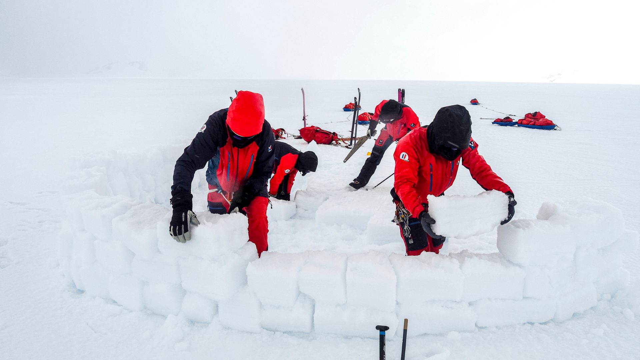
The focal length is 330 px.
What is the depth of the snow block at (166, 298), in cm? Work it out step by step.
Edges: (142, 296), (184, 296)
Real size ≈ 24.0 cm
Apparent size = 184 − 142 = 42 px
Distance = focal length × real size / apparent size = 330 × 24.0 / 42 = 188.6 cm
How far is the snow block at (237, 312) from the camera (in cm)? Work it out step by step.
Edges: (246, 286), (246, 331)
Real size ≈ 25.2 cm
Apparent size = 331 − 286 = 45 px
Distance = focal length × real size / apparent size = 330 × 25.2 / 45 = 184.8 cm
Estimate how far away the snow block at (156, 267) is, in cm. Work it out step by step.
Edges: (131, 265), (179, 270)
Real size ≈ 27.4 cm
Apparent size = √((179 − 131)² + (270 − 265)²) = 48 px
Distance = focal length × real size / apparent size = 330 × 27.4 / 48 = 188.4 cm
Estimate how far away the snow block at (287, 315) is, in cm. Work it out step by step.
Edges: (261, 312), (313, 312)
Real size ≈ 29.2 cm
Apparent size = 313 − 261 = 52 px
Distance = focal length × real size / apparent size = 330 × 29.2 / 52 = 185.3 cm
